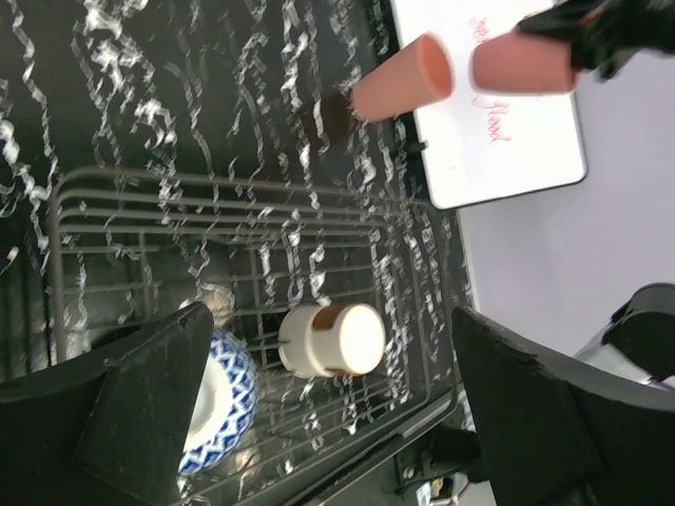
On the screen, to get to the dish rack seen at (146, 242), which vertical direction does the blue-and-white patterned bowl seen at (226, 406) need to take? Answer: up
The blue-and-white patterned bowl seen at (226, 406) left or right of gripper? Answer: left
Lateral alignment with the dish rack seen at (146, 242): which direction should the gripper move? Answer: left
